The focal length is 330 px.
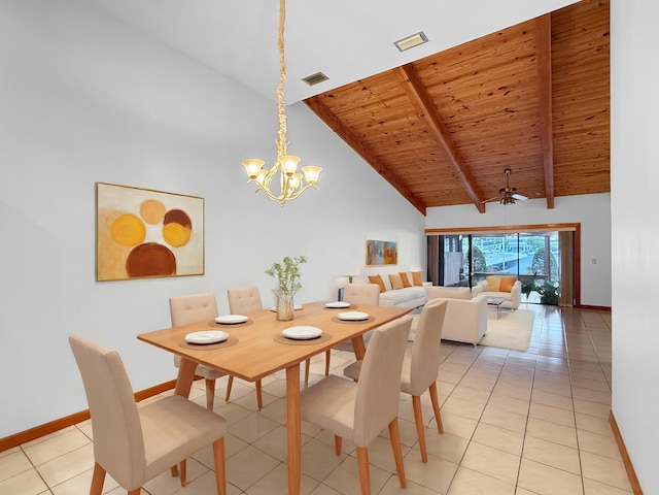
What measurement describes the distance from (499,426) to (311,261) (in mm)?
3180

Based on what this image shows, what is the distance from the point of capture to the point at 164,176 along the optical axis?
3092 mm

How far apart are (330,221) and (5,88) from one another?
3.96m

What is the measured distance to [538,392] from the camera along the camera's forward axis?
300 centimetres

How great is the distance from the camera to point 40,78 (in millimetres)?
2361

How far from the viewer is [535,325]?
574 cm

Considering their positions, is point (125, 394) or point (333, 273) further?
point (333, 273)

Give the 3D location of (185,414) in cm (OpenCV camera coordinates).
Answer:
(-72, 83, 162)

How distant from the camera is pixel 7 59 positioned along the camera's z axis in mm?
2219

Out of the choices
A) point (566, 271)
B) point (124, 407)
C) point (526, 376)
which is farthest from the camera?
point (566, 271)

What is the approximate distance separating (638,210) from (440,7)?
2.09m

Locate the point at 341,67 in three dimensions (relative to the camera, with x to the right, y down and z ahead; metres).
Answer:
(0.13, -1.92, 3.48)

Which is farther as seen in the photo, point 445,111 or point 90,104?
point 445,111

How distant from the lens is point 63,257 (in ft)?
8.06

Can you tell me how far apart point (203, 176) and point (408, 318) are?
2685mm

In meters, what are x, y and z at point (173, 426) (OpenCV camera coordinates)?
(-0.72, 0.83, 1.51)

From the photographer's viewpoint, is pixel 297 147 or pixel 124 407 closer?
pixel 124 407

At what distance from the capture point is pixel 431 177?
7.48m

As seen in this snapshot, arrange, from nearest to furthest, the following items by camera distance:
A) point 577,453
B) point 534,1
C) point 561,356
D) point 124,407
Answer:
point 124,407, point 577,453, point 534,1, point 561,356

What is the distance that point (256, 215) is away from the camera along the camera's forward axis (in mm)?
4012

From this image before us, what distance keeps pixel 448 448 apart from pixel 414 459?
11.1 inches

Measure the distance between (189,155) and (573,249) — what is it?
8557mm

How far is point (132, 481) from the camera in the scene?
1242mm
